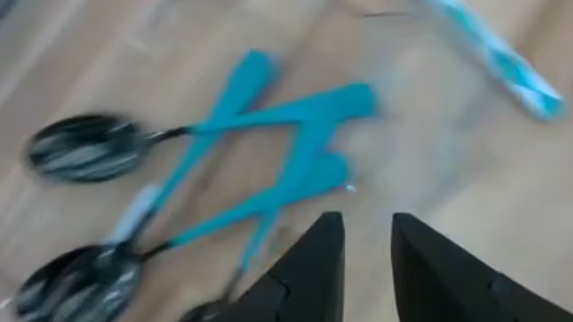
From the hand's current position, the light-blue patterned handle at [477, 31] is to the right.
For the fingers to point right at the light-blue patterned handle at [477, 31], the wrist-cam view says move up.
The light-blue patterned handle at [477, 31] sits 249 mm from the camera.
